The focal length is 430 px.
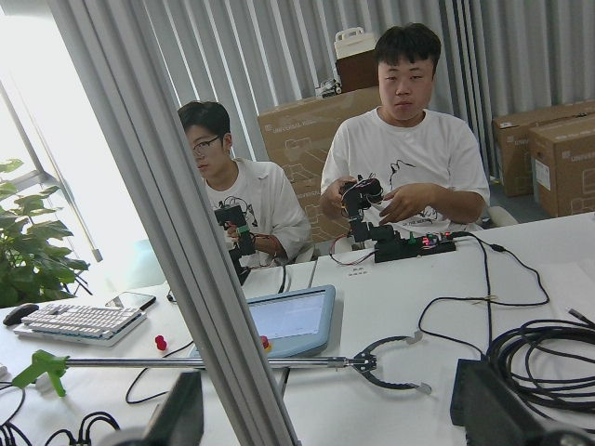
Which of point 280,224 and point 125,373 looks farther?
point 280,224

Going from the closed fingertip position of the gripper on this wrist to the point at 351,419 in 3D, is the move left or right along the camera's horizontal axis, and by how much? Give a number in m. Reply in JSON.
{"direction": "right", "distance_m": 0.068}

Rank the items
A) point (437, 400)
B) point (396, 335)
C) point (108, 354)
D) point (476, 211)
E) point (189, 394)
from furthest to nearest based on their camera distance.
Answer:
point (476, 211) → point (108, 354) → point (396, 335) → point (437, 400) → point (189, 394)

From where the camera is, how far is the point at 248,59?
312.4cm

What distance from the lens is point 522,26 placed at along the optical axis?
283.2 centimetres

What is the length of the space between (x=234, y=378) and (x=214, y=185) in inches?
45.07

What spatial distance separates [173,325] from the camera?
1.063 meters

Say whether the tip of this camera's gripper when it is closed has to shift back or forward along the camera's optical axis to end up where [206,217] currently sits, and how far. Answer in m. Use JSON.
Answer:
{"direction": "forward", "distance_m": 0.236}

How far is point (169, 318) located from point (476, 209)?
97.4cm

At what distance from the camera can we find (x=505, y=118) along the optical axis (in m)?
2.979

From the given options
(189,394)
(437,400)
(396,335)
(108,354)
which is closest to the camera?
(189,394)

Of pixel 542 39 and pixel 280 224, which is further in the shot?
pixel 542 39

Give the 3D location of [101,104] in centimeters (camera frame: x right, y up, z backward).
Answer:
(-16.6, 10.0, -36.4)

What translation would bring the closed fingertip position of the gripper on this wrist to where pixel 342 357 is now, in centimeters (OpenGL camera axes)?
(6.3, -17.7, -59.5)

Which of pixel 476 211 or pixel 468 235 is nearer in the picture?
pixel 468 235

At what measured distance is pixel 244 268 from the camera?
121.6 cm

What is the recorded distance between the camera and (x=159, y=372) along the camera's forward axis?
908 millimetres

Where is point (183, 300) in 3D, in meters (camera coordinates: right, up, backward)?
(-0.115, -0.077, -0.429)

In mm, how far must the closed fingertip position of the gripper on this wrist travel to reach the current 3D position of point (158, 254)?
291

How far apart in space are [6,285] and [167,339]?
6.872 feet

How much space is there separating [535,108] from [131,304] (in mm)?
2985

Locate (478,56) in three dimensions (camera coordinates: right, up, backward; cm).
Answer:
(121.3, 113.4, -293.0)

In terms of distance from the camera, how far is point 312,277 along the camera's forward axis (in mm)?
1108

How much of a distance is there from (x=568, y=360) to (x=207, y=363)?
1.776ft

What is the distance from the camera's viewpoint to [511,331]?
0.717m

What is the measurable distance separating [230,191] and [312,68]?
186.5cm

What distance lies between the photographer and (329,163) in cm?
156.4
